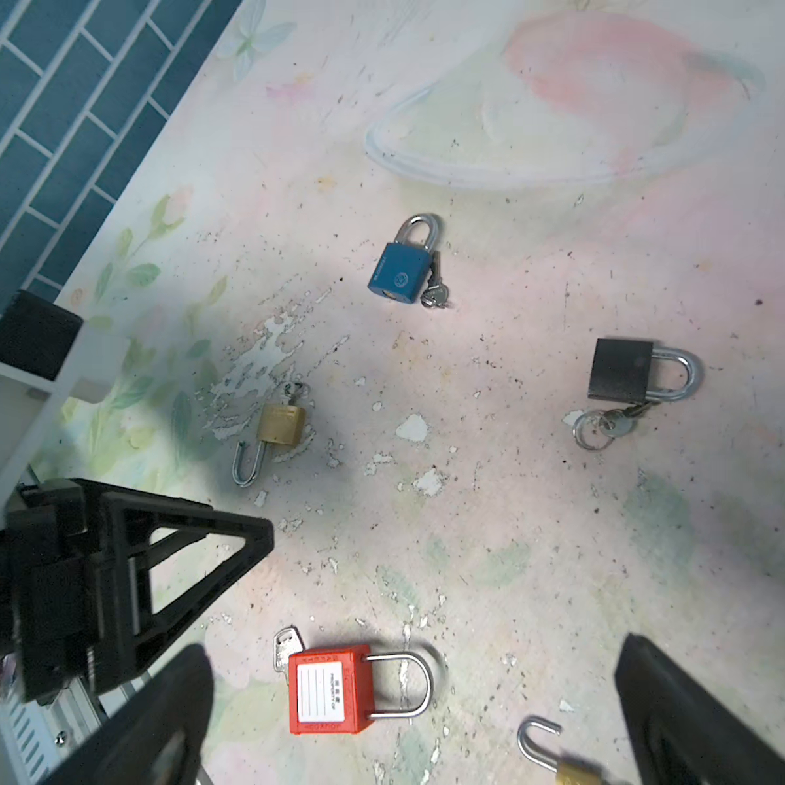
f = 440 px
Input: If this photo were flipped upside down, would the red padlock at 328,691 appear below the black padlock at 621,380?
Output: no
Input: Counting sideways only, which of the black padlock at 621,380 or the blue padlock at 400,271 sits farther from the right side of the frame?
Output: the blue padlock
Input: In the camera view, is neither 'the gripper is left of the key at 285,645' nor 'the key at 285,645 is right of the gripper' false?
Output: no
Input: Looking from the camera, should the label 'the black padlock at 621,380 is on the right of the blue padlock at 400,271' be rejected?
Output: no
